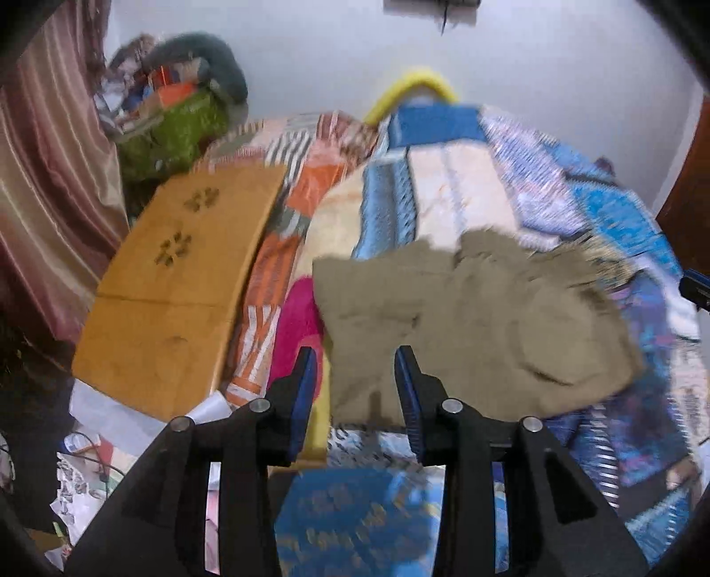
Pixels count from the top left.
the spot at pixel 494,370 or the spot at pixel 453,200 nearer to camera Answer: The spot at pixel 494,370
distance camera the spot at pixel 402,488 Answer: 148 mm
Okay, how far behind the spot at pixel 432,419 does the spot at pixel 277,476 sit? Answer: 80 mm
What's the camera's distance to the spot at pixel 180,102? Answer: 786 mm
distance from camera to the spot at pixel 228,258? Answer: 382 mm
